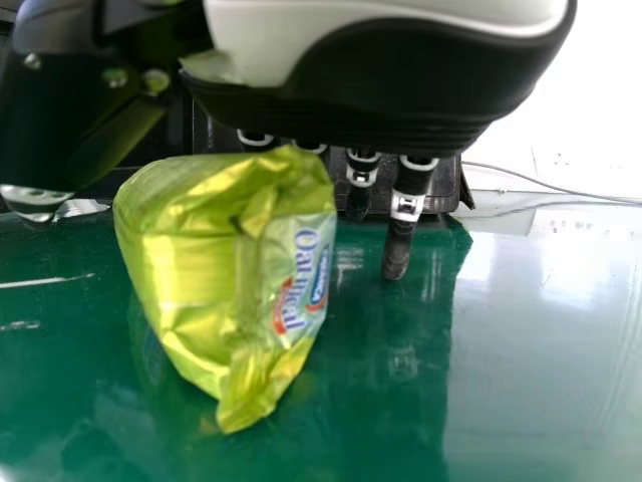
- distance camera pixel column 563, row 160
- 593 mm
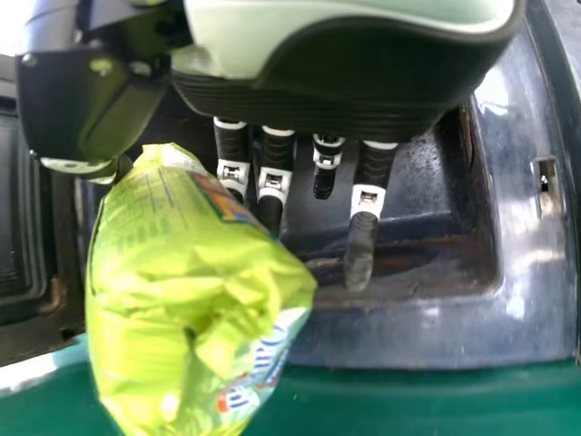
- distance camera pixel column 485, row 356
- 123 mm
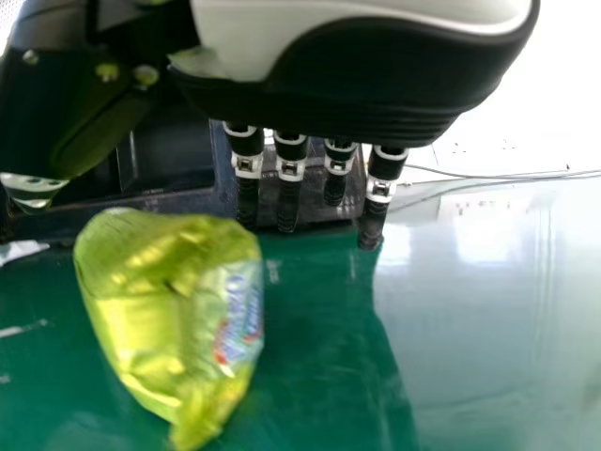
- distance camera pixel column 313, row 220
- 289 mm
